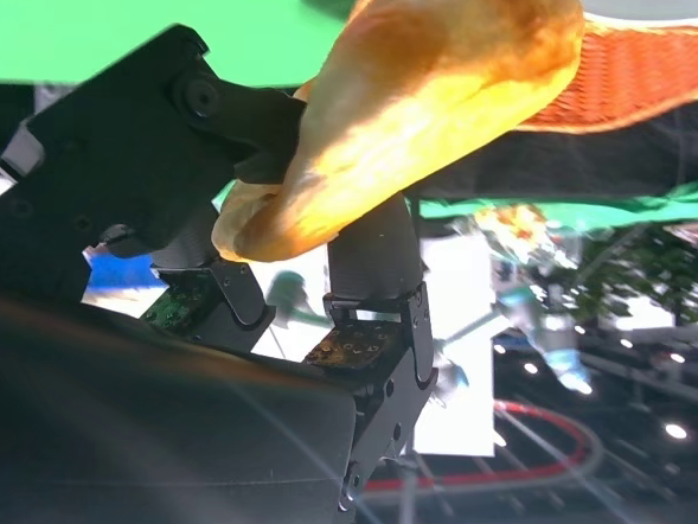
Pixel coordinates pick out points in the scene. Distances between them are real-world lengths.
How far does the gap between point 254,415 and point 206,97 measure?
0.162ft

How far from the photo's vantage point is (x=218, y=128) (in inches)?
2.96

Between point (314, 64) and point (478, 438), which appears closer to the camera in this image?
point (314, 64)

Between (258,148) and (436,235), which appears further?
(436,235)

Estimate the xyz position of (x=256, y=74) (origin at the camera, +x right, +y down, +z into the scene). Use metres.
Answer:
(-0.100, -0.204, 0.504)

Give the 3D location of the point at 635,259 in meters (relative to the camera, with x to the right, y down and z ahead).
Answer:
(2.531, -0.026, 3.968)

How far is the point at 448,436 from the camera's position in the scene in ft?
6.539

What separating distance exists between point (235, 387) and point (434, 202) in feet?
2.869

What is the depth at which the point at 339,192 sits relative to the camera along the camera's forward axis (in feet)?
0.296

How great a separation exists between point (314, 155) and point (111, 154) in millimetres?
34

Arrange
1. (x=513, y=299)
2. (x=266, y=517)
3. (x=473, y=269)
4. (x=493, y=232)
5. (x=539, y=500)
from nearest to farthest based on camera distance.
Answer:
(x=266, y=517)
(x=493, y=232)
(x=513, y=299)
(x=473, y=269)
(x=539, y=500)

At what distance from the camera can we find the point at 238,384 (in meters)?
0.061

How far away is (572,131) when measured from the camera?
1.418 ft

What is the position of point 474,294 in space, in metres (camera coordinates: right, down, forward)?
(0.551, 0.143, 2.008)

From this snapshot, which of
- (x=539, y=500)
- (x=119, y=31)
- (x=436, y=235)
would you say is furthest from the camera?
(x=539, y=500)

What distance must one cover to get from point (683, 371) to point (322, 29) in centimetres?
597.2

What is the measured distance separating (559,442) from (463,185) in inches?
198.24

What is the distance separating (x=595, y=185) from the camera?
0.897 meters

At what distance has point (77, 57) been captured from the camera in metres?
0.441

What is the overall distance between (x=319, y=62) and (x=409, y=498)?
451.3 cm

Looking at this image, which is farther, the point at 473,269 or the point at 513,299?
the point at 473,269

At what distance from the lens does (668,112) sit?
0.896m

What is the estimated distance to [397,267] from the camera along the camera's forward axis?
11.1 cm
